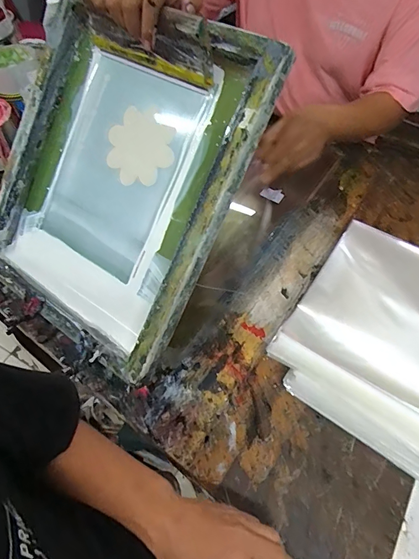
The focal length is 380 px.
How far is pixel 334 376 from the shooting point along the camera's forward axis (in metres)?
0.49

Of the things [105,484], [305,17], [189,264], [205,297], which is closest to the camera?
[105,484]

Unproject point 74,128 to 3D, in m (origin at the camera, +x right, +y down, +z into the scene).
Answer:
(-0.211, -0.236, 0.562)

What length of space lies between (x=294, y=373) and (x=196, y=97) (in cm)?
38.6

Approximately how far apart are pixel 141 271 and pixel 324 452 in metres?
0.33

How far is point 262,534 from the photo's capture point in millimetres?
407

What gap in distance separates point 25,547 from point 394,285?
519 mm

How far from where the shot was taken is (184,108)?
19.43 inches

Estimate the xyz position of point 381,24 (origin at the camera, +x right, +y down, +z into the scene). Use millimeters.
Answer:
(307, -457, 651)

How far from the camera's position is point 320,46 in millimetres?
708

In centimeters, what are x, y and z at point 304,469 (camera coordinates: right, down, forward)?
(11.7, 23.5, 49.9)

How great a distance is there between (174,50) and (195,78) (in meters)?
0.04

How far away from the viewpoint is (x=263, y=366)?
0.57 metres

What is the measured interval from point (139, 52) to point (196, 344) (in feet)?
1.39

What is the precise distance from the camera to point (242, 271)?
2.132 ft

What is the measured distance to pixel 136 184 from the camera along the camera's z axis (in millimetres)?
528

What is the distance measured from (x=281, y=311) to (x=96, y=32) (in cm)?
49.9

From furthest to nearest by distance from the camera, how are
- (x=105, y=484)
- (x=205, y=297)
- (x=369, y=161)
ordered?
(x=369, y=161)
(x=205, y=297)
(x=105, y=484)

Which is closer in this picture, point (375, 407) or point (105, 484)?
point (105, 484)

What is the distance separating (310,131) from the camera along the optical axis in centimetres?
53.7

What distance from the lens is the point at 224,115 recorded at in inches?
18.43

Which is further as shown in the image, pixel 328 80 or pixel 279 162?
pixel 328 80

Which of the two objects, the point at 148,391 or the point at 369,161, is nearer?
the point at 148,391
